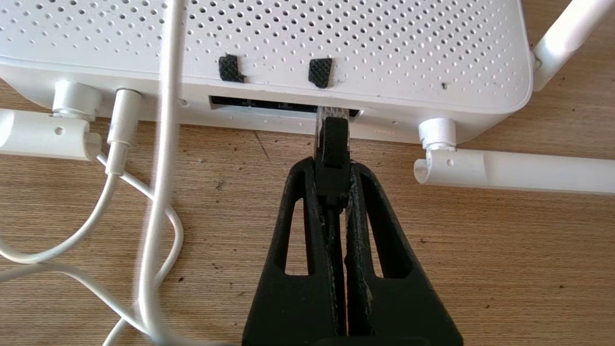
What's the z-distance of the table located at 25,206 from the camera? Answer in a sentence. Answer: The table located at 25,206 appears at a camera distance of 13.5 centimeters.
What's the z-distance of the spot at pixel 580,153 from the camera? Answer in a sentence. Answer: The spot at pixel 580,153 appears at a camera distance of 18.0 centimeters.
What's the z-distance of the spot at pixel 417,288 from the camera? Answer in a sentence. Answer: The spot at pixel 417,288 appears at a camera distance of 8.0 centimeters.
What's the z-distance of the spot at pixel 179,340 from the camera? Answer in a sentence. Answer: The spot at pixel 179,340 appears at a camera distance of 12.6 centimeters.
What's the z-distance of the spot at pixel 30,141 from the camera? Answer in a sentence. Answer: The spot at pixel 30,141 appears at a camera distance of 12.0 centimeters.
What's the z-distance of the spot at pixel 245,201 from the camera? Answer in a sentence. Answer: The spot at pixel 245,201 appears at a camera distance of 14.7 centimeters.
